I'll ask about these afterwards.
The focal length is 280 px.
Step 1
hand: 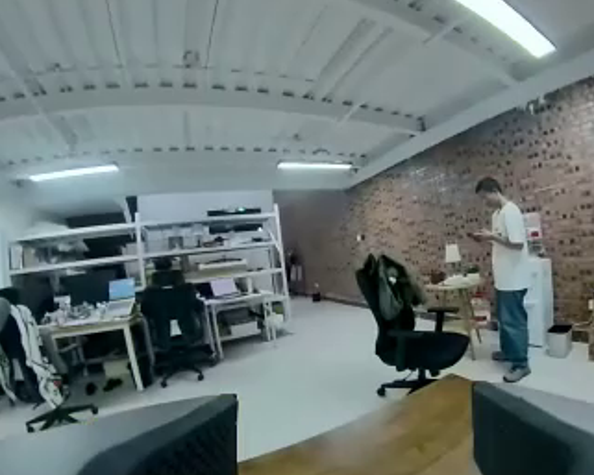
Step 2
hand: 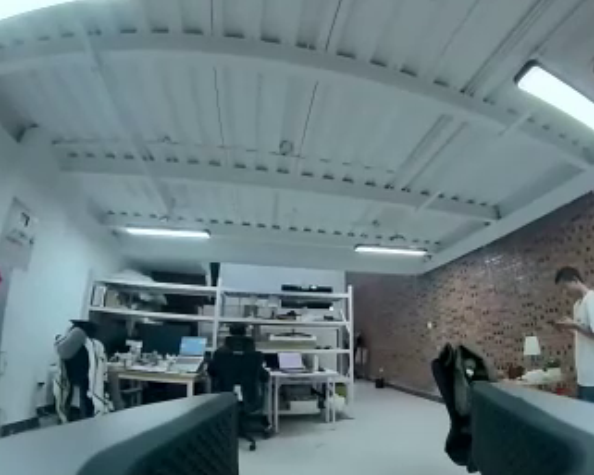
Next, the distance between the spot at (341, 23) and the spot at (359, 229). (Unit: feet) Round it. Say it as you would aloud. Ten feet.
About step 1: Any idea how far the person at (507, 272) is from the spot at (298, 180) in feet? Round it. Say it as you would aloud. Twelve feet.
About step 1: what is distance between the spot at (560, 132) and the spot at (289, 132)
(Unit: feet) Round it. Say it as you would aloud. Ten feet.
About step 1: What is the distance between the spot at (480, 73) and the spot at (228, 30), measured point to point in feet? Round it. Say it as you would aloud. Eight feet.
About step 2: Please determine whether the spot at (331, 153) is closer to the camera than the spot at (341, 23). No.
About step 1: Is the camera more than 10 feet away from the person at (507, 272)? No.
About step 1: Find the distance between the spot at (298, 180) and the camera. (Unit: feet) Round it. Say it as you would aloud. Sixteen feet.
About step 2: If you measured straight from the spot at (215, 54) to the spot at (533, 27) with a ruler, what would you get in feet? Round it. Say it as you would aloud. Six feet.
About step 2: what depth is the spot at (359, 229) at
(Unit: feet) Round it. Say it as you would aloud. Fourteen feet.
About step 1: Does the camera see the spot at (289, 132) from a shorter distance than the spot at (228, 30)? No.
